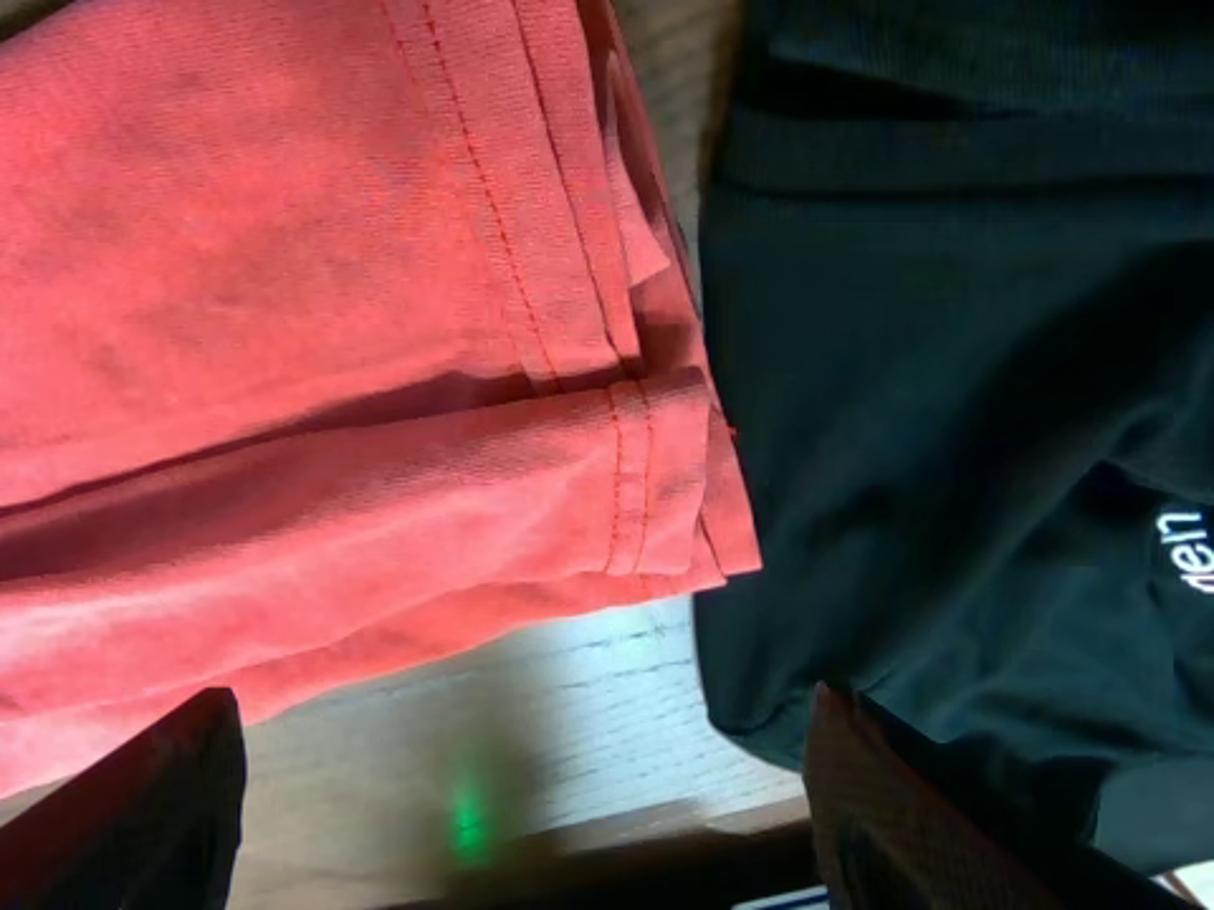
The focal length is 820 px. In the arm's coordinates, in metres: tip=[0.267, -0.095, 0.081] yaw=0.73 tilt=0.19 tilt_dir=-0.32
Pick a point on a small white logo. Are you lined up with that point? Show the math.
Small white logo: pixel (1179, 527)
Spot straight below the gripper: (480, 400)
Error right in the picture: about 0.157 m
Error up in the picture: about -0.036 m
Picture right, in the arm's axes = (cos(yaw), sin(yaw)) = (cos(0.73), sin(0.73)) = (0.745, 0.667)
Picture up, in the arm's axes = (-sin(yaw), cos(yaw)) = (-0.667, 0.745)
Move = error right * picture right + error up * picture up = 0.157 * (0.745, 0.667) + (-0.036) * (-0.667, 0.745) = (0.141, 0.078) m
Goal = tip + move = (0.267, -0.095) + (0.141, 0.078) = (0.408, -0.017) m
Distance to move = sqrt(0.141^2 + 0.078^2) = 0.161 m
Lined up (within 0.02 m)? 0.161 >= 0.02, so no
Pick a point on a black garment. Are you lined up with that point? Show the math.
Black garment: pixel (1017, 238)
Spot straight below the gripper: (480, 400)
Error right in the picture: about 0.097 m
Error up in the picture: about 0.031 m
Picture right, in the arm's axes = (cos(yaw), sin(yaw)) = (cos(0.73), sin(0.73)) = (0.745, 0.667)
Picture up, in the arm's axes = (-sin(yaw), cos(yaw)) = (-0.667, 0.745)
Move = error right * picture right + error up * picture up = 0.097 * (0.745, 0.667) + 0.031 * (-0.667, 0.745) = (0.052, 0.088) m
Goal = tip + move = (0.267, -0.095) + (0.052, 0.088) = (0.319, -0.007) m
Distance to move = sqrt(0.052^2 + 0.088^2) = 0.102 m
Lined up (within 0.02 m)? 0.102 >= 0.02, so no
